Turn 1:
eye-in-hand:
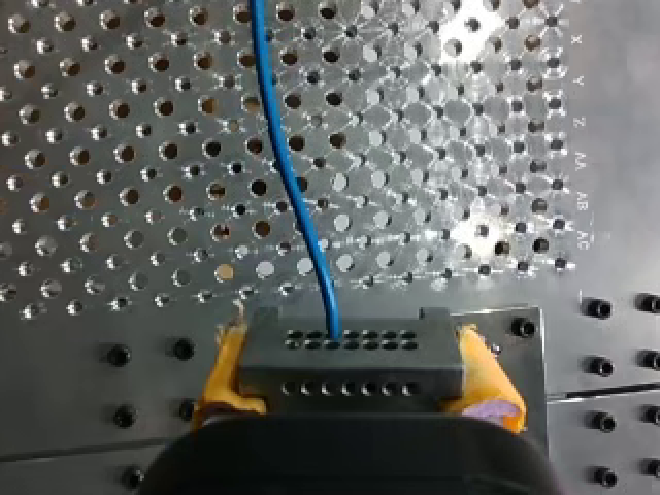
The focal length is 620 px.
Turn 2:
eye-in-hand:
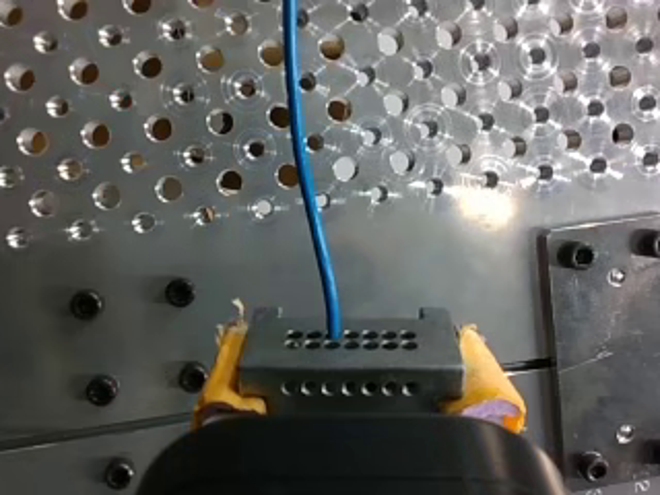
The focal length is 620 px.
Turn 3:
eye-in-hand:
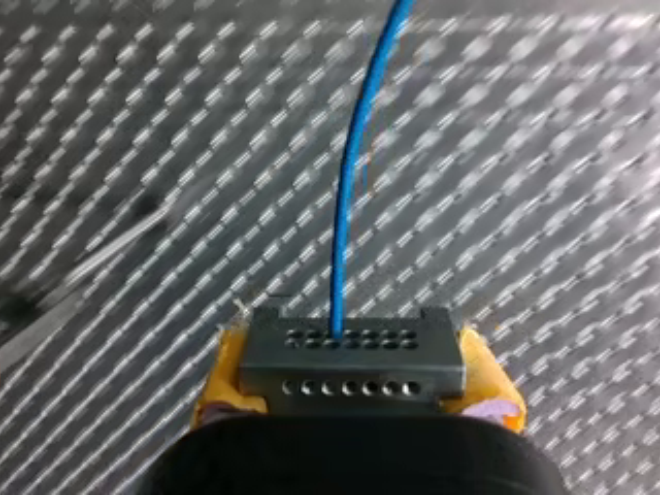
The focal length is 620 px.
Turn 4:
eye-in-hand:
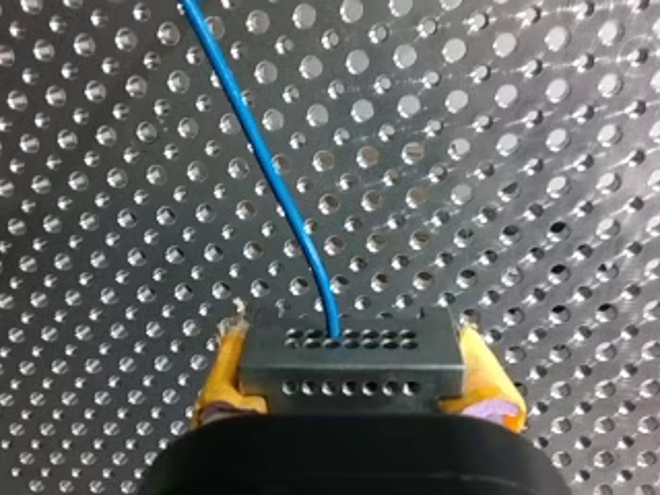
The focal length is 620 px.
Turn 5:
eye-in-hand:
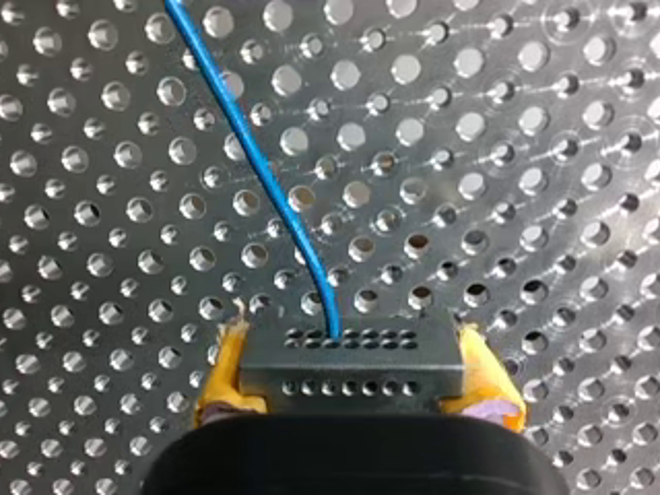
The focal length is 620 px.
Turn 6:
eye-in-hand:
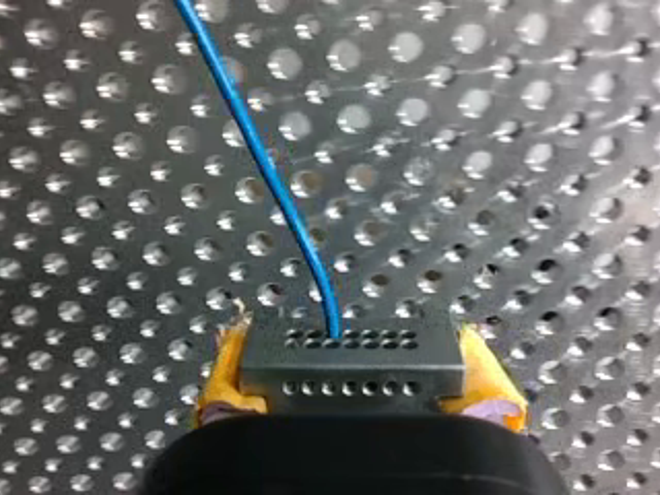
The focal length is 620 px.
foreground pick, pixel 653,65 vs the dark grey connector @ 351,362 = dark grey connector @ 351,362
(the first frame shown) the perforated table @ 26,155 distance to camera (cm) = 29
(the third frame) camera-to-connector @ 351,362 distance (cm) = 11
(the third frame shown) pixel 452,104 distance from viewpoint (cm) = 28
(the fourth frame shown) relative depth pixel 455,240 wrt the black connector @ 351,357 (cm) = 17
